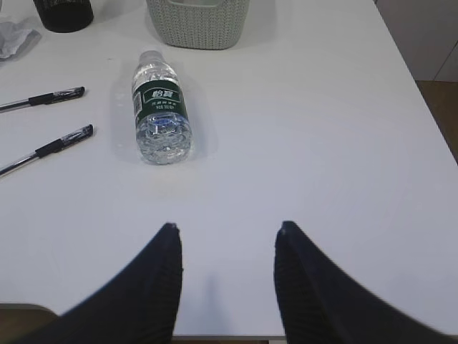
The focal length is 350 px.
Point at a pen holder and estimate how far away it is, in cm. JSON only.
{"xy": [197, 24], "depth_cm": 49.4}
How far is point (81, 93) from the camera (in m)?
0.465
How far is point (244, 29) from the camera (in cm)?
57.3
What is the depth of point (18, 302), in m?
0.308
